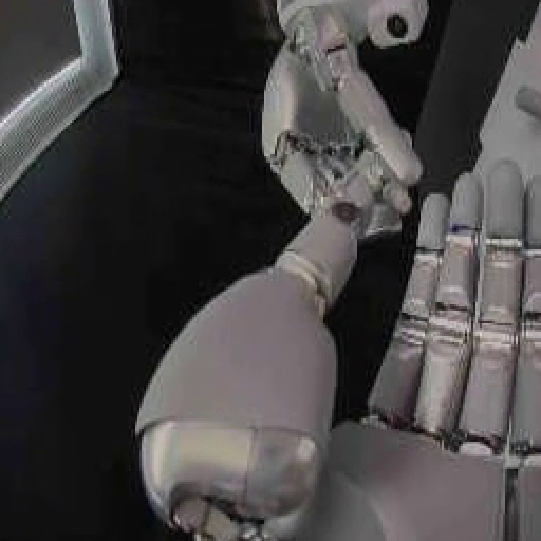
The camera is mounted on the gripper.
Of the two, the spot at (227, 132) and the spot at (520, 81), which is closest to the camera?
The spot at (520, 81)
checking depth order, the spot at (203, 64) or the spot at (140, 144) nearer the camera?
The spot at (140, 144)
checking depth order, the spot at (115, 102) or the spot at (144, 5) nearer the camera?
The spot at (144, 5)
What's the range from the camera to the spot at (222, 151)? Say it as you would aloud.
One hundred twenty-seven centimetres
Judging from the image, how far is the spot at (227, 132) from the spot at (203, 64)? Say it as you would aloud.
Forty-five centimetres
